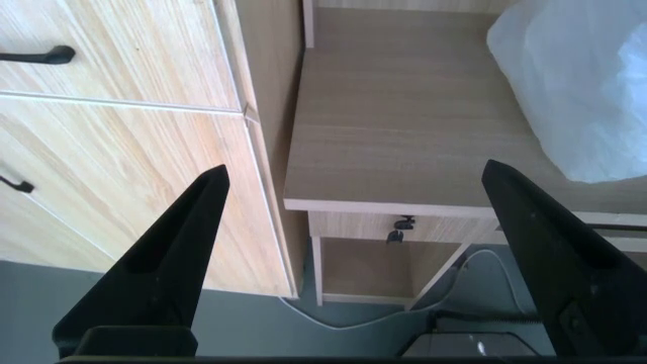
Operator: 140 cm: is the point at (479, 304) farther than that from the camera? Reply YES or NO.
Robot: NO
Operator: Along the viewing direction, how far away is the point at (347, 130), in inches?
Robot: Somewhere near 19.9 in.
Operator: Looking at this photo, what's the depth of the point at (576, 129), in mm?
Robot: Estimated at 418 mm.
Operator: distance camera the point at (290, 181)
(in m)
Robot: It's roughly 0.454 m from the lens.
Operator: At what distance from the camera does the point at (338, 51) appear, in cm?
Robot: Roughly 61.6 cm from the viewpoint.
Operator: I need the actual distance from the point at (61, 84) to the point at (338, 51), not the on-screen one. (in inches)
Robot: I get 16.9 in.
